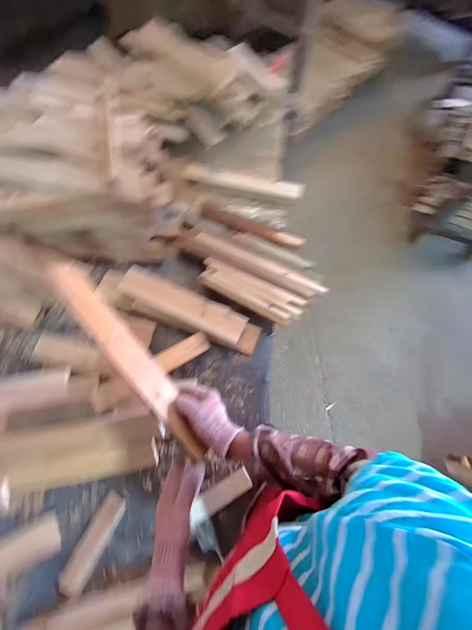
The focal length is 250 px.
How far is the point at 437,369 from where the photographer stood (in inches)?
49.74

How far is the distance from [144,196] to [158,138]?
19.8 cm

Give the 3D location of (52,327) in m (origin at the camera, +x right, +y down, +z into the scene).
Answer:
(-0.553, 0.037, 0.757)

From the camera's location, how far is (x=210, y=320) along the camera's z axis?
2.331 feet

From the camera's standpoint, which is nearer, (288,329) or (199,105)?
(199,105)

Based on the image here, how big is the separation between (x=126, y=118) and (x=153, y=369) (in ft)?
2.463

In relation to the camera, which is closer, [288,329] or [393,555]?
[393,555]

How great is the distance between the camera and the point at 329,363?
1.333 meters

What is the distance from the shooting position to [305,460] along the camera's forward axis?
1.238 feet

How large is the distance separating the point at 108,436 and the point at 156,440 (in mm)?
116

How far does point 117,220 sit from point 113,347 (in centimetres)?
47.8

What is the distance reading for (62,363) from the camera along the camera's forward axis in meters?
0.717

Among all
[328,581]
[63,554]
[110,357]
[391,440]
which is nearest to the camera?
[328,581]

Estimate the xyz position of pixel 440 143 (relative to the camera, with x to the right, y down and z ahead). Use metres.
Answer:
(1.136, -0.948, 1.381)

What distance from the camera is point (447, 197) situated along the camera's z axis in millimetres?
1263

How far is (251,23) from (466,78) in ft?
4.388

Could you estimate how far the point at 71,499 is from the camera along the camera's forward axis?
63.0 centimetres

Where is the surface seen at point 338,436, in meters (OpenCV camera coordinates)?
(0.506, 0.596, 1.236)

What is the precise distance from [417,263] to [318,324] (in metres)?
0.758

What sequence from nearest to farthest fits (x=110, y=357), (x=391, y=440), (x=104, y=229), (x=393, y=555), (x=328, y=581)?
(x=393, y=555)
(x=328, y=581)
(x=110, y=357)
(x=104, y=229)
(x=391, y=440)

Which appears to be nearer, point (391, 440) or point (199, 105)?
point (199, 105)

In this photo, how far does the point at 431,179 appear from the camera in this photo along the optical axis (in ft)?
4.518

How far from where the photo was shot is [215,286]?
73.4cm
